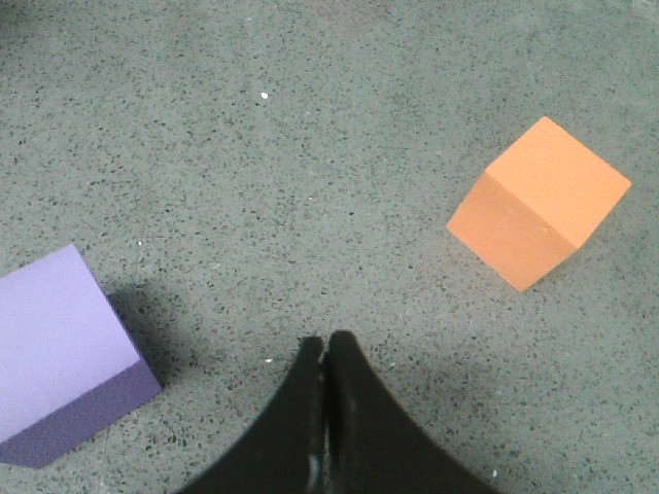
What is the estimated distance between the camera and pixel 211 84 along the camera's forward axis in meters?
0.341

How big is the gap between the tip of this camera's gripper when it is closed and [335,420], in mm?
23

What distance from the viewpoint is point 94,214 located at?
28.5cm

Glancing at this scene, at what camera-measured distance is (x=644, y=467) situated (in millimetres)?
267

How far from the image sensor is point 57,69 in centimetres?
32.7

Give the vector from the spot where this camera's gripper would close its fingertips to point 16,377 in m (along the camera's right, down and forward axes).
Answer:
(-0.117, 0.020, 0.071)

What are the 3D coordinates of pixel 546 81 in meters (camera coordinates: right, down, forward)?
(0.169, -0.118, 0.392)

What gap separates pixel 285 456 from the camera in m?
0.069

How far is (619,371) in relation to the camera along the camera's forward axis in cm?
29.0

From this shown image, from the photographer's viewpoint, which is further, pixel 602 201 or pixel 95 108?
pixel 95 108

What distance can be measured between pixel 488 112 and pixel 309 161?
5.56 inches

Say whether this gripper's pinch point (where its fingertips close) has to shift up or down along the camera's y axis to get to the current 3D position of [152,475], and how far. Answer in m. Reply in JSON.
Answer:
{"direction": "down", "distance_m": 0.077}

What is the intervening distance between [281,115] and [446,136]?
0.114m

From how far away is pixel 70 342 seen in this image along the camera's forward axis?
19.6 cm

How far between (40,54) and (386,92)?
0.230 metres

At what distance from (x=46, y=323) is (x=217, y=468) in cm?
16.2

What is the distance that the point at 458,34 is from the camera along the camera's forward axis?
0.402m

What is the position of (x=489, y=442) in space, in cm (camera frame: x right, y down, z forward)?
(8.3, 10.6, 26.1)

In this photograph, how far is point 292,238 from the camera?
297mm

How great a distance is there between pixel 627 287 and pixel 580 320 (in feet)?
0.144

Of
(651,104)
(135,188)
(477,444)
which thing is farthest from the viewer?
(651,104)

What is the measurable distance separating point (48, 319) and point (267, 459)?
0.164 m

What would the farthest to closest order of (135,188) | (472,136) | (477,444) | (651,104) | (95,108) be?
(651,104)
(472,136)
(95,108)
(135,188)
(477,444)

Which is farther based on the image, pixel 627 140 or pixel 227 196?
pixel 627 140

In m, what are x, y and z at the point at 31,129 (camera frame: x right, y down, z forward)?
(-0.175, -0.063, 0.304)

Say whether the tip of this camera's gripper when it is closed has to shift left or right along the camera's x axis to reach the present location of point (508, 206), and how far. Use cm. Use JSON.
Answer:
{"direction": "right", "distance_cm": 9.3}
